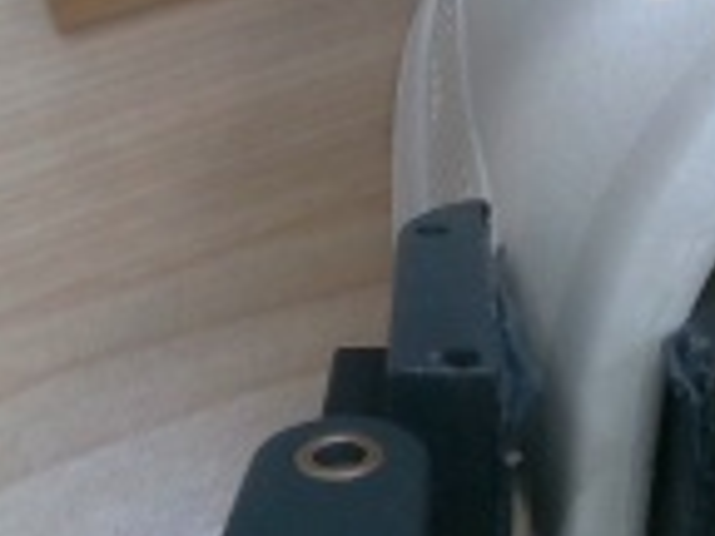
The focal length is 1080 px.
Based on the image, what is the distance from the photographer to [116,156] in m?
0.192

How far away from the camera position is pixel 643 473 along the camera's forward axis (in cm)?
8.5

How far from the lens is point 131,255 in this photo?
0.594 ft

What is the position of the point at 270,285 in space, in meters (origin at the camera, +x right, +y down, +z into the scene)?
(-0.013, 0.003, 0.177)

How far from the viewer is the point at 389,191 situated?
18.5cm

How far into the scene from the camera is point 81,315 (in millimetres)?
176

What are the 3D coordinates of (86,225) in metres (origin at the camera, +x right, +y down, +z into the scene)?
(-0.044, -0.007, 0.184)

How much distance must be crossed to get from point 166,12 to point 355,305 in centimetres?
7.3

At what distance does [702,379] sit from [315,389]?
3.73 inches

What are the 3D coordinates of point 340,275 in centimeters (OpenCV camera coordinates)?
(-0.2, 0.1, 17.8)

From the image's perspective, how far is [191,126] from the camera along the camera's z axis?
0.638ft

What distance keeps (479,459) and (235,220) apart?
0.361ft

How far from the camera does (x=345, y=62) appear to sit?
201 mm

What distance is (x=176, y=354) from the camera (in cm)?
17.1

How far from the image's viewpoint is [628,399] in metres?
0.085
